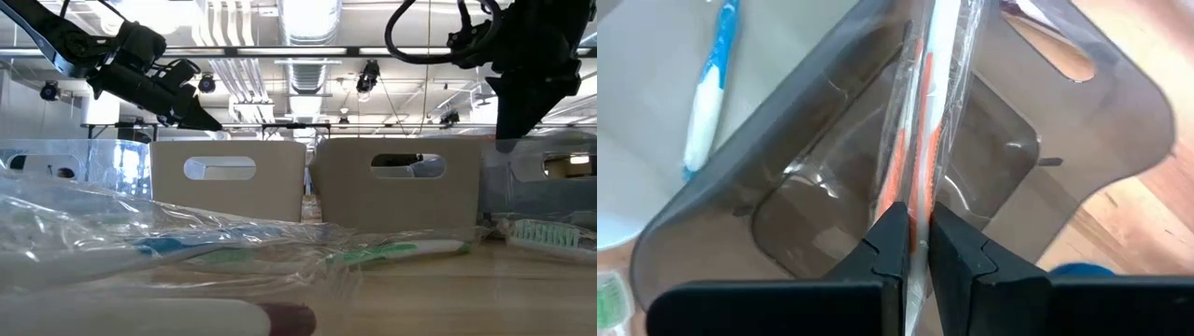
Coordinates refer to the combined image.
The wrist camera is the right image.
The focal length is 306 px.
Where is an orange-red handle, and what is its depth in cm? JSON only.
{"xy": [922, 140], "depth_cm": 10.2}
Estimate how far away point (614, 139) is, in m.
0.179
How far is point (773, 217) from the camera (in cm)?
18.8
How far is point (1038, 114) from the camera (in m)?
0.209
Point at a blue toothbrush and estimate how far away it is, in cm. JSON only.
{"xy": [710, 84], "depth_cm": 17.9}
